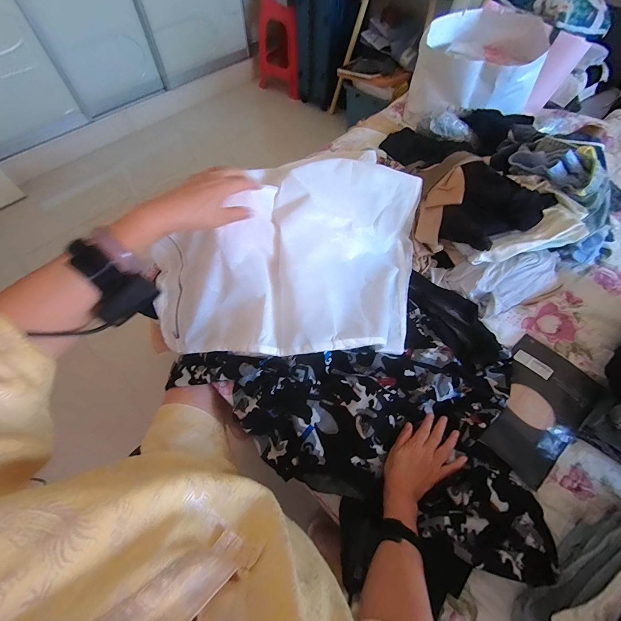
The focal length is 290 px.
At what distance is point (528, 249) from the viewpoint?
640 mm

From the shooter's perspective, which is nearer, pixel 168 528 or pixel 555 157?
pixel 168 528

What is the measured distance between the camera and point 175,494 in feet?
0.895

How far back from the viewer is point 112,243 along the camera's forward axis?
335 millimetres

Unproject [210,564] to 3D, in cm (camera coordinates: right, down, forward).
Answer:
(-8.0, 20.4, 23.6)

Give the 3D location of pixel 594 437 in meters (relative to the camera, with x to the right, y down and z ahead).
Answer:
(0.538, 0.241, 0.559)

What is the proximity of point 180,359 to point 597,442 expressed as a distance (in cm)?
83.4

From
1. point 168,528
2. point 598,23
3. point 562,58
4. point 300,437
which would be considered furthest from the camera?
point 598,23

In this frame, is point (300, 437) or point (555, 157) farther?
point (555, 157)

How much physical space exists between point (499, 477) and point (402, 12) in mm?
2094

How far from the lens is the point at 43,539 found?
0.584ft

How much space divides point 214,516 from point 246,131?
7.565ft

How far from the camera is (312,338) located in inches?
20.70

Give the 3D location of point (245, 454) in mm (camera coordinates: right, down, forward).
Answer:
(-227, 504, 1030)

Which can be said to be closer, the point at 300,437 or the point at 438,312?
the point at 300,437

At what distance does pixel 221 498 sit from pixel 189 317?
0.385m

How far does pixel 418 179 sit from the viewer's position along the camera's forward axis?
697mm

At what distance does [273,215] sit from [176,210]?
0.262 metres

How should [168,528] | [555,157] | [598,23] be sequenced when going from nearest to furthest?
[168,528]
[555,157]
[598,23]

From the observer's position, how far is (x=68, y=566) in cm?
18.2

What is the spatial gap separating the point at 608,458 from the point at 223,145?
235.3 centimetres

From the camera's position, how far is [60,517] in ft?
0.629

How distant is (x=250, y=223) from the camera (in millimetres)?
575
